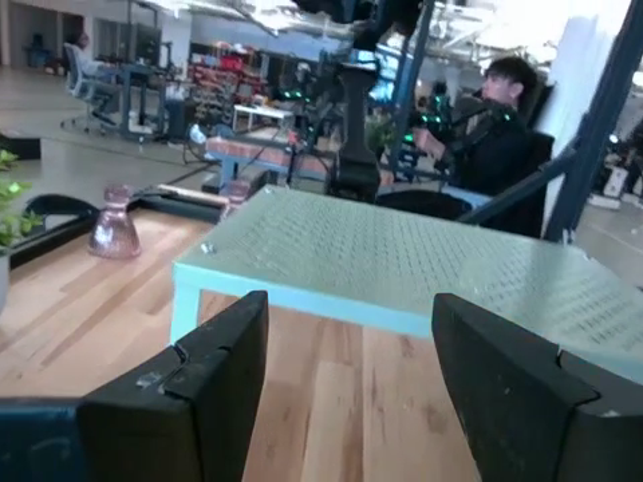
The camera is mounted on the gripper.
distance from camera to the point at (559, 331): 22.9 cm.
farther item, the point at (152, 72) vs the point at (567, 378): The point at (152, 72).
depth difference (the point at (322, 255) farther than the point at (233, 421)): 19.9 cm.
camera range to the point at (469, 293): 25.4 cm.
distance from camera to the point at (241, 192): 73.4 cm.
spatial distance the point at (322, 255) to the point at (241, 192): 48.7 cm.
